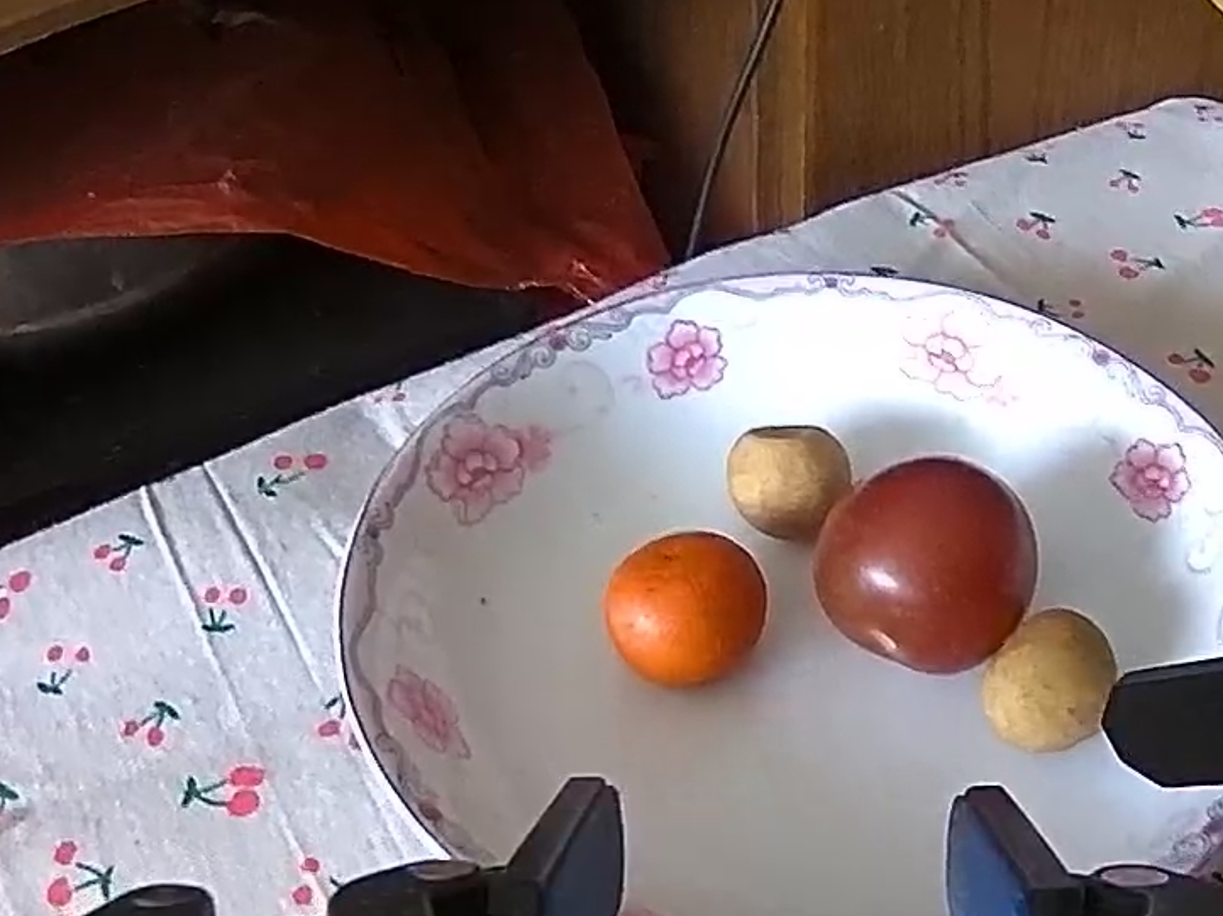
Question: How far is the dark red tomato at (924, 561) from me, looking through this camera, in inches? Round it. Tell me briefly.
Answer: Estimated at 9in.

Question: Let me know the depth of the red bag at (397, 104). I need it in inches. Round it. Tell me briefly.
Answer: 15in from the camera.

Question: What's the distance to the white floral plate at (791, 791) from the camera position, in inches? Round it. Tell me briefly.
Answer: 9in or so.

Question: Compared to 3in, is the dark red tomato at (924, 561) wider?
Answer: Nope.

